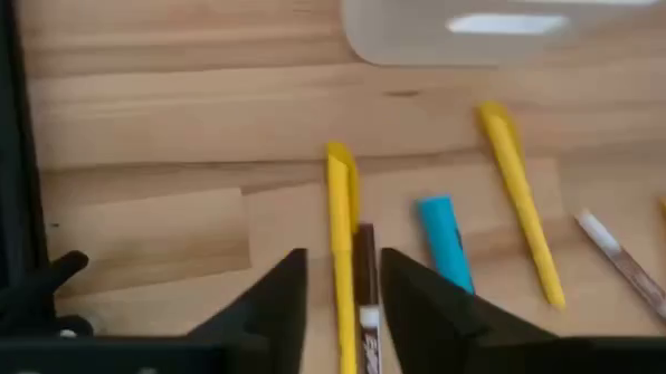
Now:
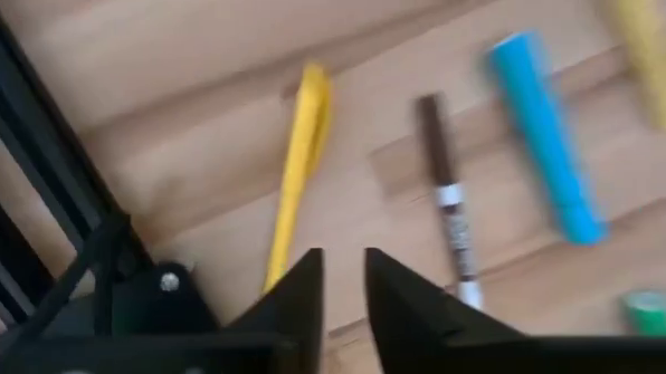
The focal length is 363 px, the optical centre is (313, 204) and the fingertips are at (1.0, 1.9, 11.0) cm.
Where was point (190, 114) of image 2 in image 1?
[152, 184]
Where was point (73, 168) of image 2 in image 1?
[21, 209]
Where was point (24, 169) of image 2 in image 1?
out of view
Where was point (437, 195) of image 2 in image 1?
[358, 312]
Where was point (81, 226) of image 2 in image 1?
out of view
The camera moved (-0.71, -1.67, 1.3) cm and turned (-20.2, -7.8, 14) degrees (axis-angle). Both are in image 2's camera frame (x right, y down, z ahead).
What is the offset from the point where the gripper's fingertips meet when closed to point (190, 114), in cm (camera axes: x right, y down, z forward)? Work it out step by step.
Same point in image 1: (152, 184)
Lens distortion: small
With the camera's turn undone = (152, 184) rotated by (20.2, 7.8, -14) degrees = (184, 89)
Shift in y = 89 − 114 = -25 px
Pixels from centre = 89 − 204 = -115 px
Depth = (focal length × move down − pixels from centre × move ahead) / shift = (363 × (-1.67) − (-115) × 1.3) / (-25) = (-606.21 − (-149.5)) / (-25) = -456.71 / (-25) = 18.3 cm
Right of the camera = (x − centre x) × depth / focal length = (190 − 313) × 18.3 / 363 = -6.2 cm
Down from the camera = (y − centre y) × depth / focal length = (114 − 204) × 18.3 / 363 = -4.5 cm
From the fingertips = (right, down, depth) − fingertips = (-6.2, -4.5, 18.3) − (1.0, 1.9, 11.0) = (-7.2, -6.4, 7.3) cm
Between the fingers? no
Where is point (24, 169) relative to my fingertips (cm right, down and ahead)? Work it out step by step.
Same point in image 1: out of view, so can't triangulate
Depth by eye ≈ 16.6 cm
Right of the camera ≈ -13.4 cm
Down from the camera ≈ -1.6 cm
From the fingertips = (right, down, depth) − fingertips = (-13.4, -1.6, 16.6) − (1.0, 1.9, 11.0) = (-14.4, -3.5, 5.6) cm
Between the fingers? no
